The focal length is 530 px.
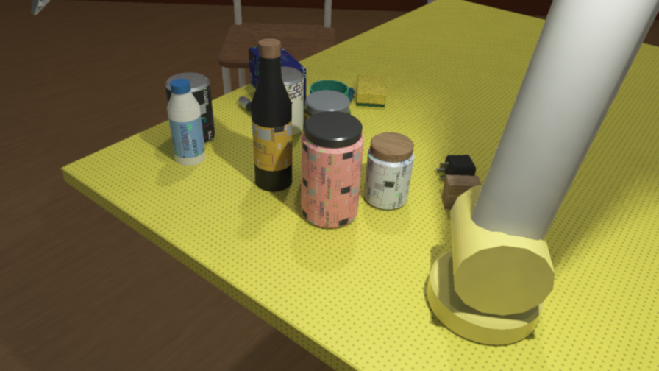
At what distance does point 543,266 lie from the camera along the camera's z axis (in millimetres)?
540

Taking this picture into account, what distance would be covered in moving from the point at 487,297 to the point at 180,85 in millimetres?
540

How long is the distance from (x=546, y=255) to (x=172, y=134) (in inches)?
23.23

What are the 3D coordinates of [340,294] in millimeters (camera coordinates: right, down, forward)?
(14, 137, 661)

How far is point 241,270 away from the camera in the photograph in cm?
68.9

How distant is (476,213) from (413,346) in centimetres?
16.7

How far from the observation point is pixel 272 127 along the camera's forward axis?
762mm

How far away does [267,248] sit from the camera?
2.376ft

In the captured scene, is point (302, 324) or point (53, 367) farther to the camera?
point (53, 367)

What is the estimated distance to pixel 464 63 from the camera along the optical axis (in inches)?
50.19

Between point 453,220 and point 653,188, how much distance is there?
0.462 meters

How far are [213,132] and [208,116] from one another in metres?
0.039

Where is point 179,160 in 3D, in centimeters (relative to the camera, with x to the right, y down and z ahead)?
(-24.9, -4.2, 87.7)

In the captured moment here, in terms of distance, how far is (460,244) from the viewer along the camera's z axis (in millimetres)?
577

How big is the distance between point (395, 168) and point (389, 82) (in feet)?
1.547

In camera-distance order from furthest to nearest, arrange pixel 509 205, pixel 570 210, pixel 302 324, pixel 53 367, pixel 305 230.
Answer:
1. pixel 53 367
2. pixel 570 210
3. pixel 305 230
4. pixel 302 324
5. pixel 509 205

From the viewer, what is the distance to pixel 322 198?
2.385 ft

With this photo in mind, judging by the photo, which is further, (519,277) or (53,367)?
(53,367)

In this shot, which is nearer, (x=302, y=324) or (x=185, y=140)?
(x=302, y=324)

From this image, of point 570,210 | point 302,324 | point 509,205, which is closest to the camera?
point 509,205

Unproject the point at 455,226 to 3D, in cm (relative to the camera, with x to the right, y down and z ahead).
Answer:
(14.7, 4.7, 61.4)

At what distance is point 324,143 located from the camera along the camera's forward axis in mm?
679

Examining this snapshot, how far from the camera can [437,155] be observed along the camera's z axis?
933mm
